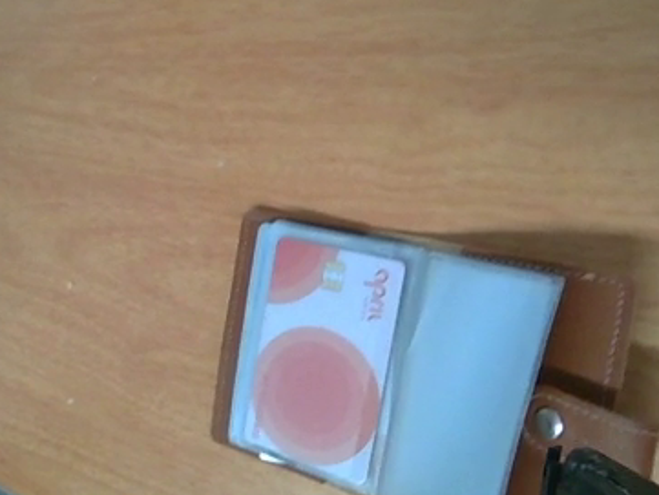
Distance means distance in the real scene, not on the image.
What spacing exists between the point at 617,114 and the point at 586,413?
9.7cm

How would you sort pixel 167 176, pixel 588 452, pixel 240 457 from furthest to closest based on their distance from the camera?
pixel 167 176 → pixel 240 457 → pixel 588 452

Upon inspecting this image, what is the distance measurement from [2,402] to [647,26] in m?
0.36

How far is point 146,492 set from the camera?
13.33 inches

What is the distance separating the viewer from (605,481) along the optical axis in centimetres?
8.5

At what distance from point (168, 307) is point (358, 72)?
139mm

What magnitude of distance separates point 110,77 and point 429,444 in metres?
0.24

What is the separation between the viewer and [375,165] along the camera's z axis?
0.29 meters

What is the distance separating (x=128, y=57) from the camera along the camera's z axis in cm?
35.4

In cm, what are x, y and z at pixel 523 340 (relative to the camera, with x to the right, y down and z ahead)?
(5.7, 2.8, 22.5)

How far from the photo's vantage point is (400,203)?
282 millimetres

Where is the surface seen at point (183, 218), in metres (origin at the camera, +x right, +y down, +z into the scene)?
(-0.069, -0.014, 0.333)

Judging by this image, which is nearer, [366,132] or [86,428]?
[366,132]

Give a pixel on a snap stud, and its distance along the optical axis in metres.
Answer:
[544,422], 0.228 metres

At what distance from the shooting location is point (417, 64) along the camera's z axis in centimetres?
28.0

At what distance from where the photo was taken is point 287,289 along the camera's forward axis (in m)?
0.29

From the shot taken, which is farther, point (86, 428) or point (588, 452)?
point (86, 428)

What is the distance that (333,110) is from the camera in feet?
0.97
